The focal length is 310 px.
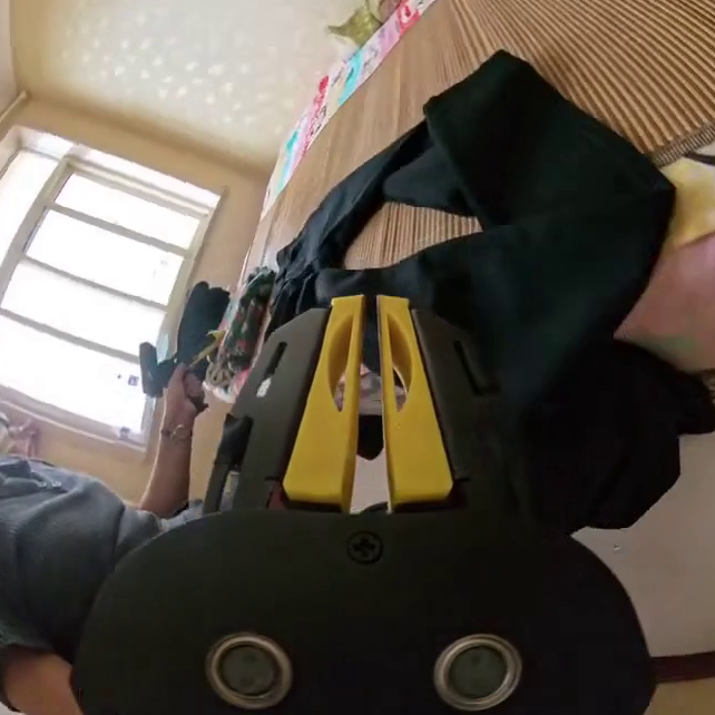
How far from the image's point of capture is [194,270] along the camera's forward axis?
209.1 centimetres

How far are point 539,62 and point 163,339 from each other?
2.43 meters

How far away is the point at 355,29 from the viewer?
2.972ft

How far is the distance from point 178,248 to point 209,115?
1.06 metres

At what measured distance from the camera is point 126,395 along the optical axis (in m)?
1.88

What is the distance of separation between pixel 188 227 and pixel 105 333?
1077 millimetres

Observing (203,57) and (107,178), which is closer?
(203,57)

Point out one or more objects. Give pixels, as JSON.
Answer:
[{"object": "black pants", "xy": [530, 207]}, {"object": "window", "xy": [75, 285]}]

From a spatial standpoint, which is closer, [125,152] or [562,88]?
[562,88]

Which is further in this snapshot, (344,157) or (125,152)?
(125,152)

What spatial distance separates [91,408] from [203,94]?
2319 millimetres

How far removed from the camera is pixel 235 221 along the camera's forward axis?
2.20 metres

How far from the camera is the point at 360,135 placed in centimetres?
65.8

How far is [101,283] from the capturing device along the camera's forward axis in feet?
6.10

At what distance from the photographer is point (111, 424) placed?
179.4cm

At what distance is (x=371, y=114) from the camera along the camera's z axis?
24.68 inches

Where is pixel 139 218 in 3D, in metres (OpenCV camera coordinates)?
(-1.796, -1.053, 2.031)

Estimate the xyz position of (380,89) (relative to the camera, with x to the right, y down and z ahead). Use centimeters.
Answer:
(5.6, -69.3, 62.5)
